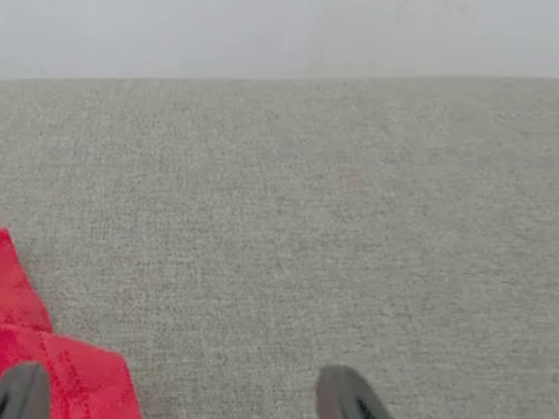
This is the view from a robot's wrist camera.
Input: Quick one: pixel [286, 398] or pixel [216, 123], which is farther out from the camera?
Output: pixel [216, 123]
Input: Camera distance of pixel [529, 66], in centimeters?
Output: 54.7
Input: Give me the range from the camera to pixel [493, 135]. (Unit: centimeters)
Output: 35.5
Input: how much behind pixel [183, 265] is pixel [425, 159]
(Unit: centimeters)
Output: 8.3
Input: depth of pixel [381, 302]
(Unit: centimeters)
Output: 24.0
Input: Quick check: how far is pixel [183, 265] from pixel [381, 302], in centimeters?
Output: 6.7
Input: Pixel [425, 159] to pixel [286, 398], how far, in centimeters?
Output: 15.8
